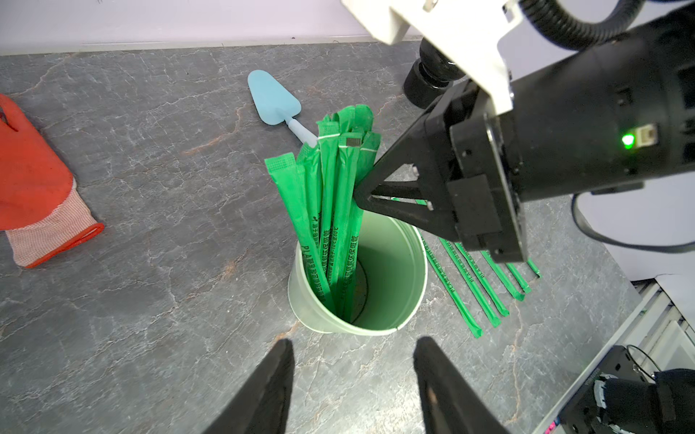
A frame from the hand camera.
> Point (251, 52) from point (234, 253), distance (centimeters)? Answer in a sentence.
The vector from point (251, 52) to point (234, 253) has a length of 35.0 centimeters.
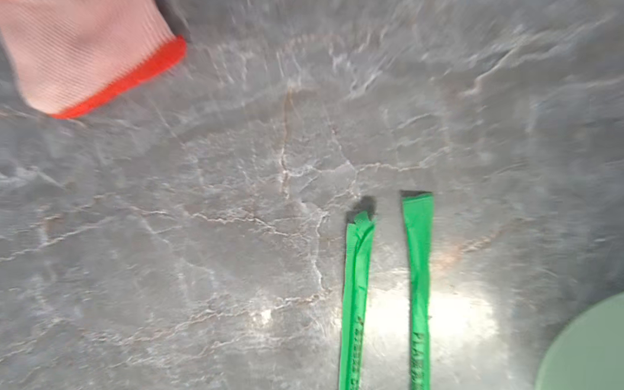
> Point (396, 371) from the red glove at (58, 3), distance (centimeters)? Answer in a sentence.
The vector from point (396, 371) to the red glove at (58, 3) has a length of 21.8 centimeters.
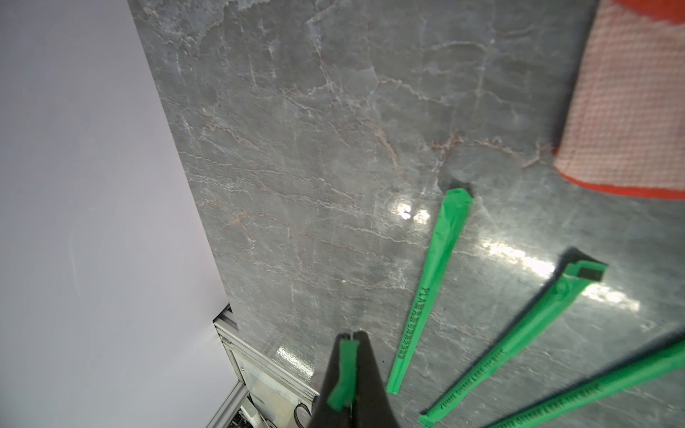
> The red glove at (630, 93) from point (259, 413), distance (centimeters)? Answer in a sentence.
The vector from the red glove at (630, 93) to point (259, 413) has a length of 88.2 centimeters.
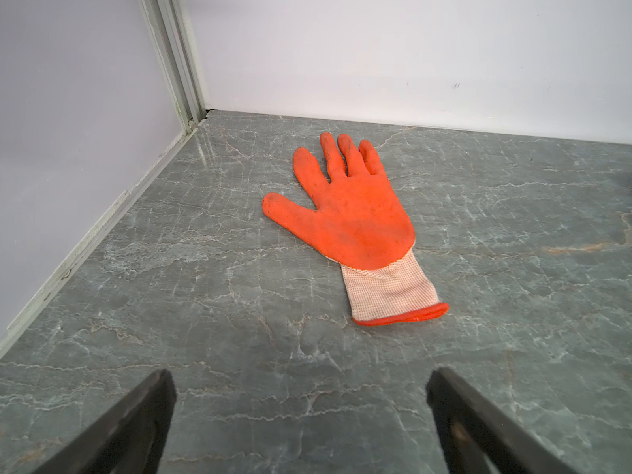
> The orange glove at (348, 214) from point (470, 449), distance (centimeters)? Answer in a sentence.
The vector from the orange glove at (348, 214) to point (470, 449) has a length of 19.6 centimeters.
